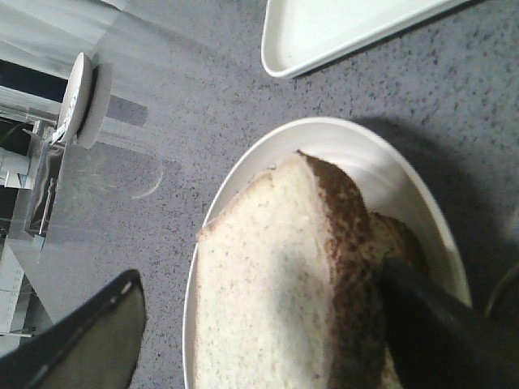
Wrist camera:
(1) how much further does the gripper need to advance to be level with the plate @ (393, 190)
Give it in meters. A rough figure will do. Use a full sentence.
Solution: In the pointing direction, the distance still to close between the jaws and the plate @ (393, 190) is 0.06 m.
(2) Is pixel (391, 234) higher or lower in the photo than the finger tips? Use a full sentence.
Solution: In the photo, pixel (391, 234) appears higher than the finger tips.
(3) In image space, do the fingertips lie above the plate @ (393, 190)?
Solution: No.
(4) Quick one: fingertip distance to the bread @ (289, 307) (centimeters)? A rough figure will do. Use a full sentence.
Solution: The gap between the jaw tips and the bread @ (289, 307) is about 1 cm.
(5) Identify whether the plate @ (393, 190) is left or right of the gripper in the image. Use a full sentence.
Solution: To line up with the plate @ (393, 190), the gripper must shift right.
